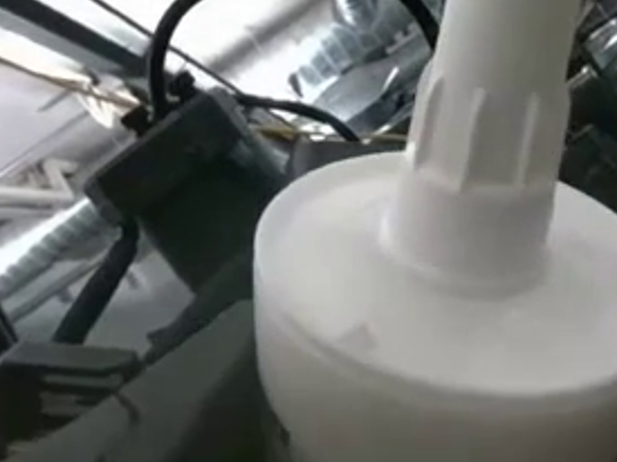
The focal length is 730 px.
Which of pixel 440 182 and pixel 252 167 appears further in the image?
pixel 252 167

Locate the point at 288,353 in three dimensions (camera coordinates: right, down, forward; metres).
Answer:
(-0.002, 0.013, 0.079)

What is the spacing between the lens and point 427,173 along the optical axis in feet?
0.25

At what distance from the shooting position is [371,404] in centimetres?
7.4

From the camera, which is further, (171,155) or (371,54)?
(371,54)

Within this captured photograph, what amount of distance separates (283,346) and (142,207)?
0.617 feet

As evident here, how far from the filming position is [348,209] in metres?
0.09

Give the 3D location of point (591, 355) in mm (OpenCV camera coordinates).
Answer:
(29, 13, 74)

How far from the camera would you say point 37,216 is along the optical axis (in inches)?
180.30

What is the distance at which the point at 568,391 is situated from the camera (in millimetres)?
71

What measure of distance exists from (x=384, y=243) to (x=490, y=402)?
23 millimetres

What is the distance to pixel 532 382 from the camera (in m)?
0.07

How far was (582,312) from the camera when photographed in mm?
78

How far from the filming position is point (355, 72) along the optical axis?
536.2 centimetres

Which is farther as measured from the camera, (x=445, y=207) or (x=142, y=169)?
(x=142, y=169)

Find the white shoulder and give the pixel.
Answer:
[454, 328]

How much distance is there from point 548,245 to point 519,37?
0.03m
